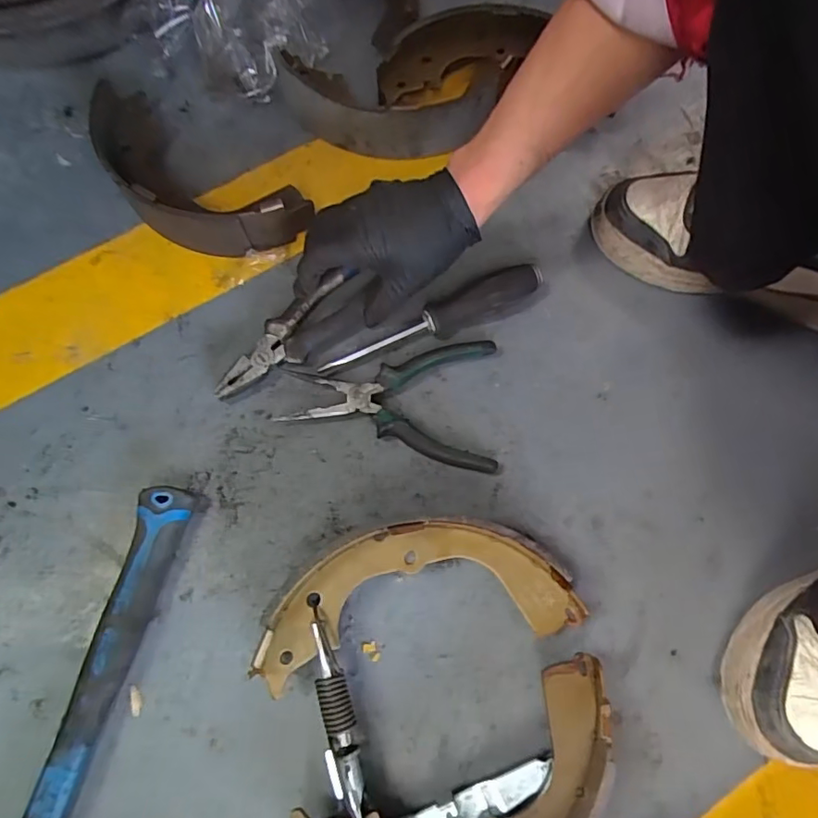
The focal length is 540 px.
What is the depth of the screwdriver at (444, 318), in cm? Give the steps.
Edges: (317, 370), (541, 274)
Actual size parallel to the image plane ≈ 21.5 cm
Size in the image = sqrt((541 - 317)^2 + (370 - 274)^2) = 244 px
Depth = focal length * actual size / size in the image = 540 * 21.5 / 244 = 47.6 cm
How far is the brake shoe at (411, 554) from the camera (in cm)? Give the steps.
Edges: (249, 670), (578, 595)
Actual size parallel to the image plane ≈ 25.0 cm
Size in the image = sqrt((578 - 249)^2 + (670 - 595)^2) = 337 px
Depth = focal length * actual size / size in the image = 540 * 25.0 / 337 = 40.1 cm
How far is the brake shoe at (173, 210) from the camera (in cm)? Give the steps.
Edges: (90, 98), (306, 229)
Actual size parallel to the image plane ≈ 23.7 cm
Size in the image = sqrt((306 - 90)^2 + (229 - 98)^2) = 253 px
Depth = focal length * actual size / size in the image = 540 * 23.7 / 253 = 50.6 cm
